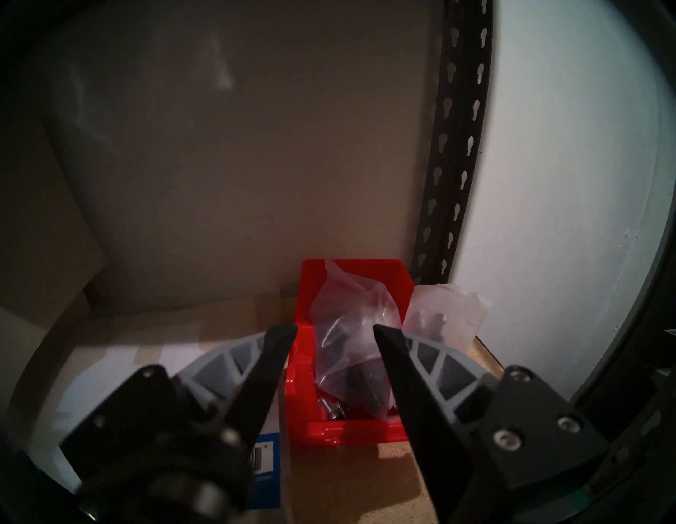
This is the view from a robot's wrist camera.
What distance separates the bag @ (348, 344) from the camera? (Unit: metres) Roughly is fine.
0.17 m
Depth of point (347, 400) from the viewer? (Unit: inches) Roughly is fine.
6 in
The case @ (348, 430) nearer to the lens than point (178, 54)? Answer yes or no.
Yes
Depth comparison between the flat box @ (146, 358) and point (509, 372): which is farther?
The flat box @ (146, 358)
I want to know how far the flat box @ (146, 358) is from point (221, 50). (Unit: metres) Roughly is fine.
0.28 m
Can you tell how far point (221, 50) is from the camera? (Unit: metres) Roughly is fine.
0.21 m
